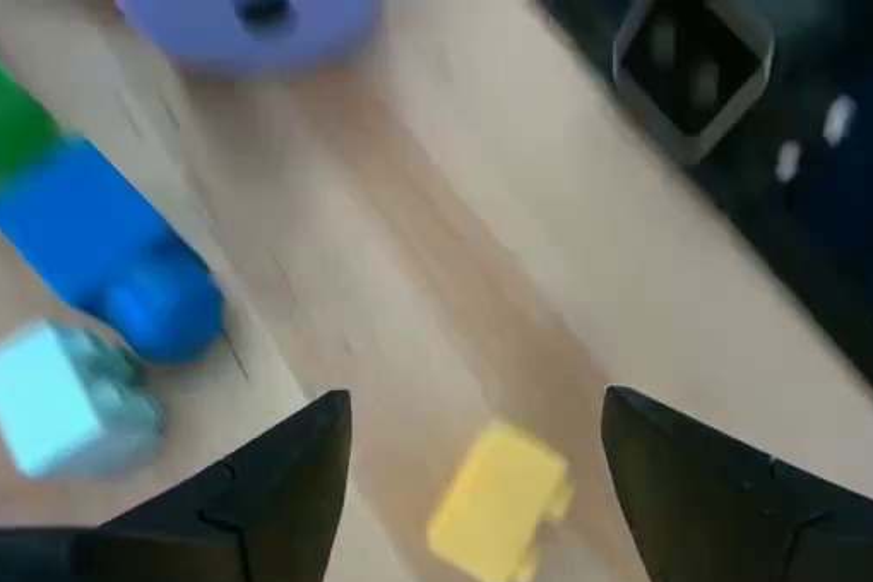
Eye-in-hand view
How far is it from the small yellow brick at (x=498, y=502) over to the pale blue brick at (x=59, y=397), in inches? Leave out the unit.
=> 4.0
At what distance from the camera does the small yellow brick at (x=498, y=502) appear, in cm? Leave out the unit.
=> 12.0
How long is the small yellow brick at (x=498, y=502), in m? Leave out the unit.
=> 0.032
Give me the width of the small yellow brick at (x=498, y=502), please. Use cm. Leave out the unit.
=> 2.1
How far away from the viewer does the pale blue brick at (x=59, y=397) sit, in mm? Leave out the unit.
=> 125
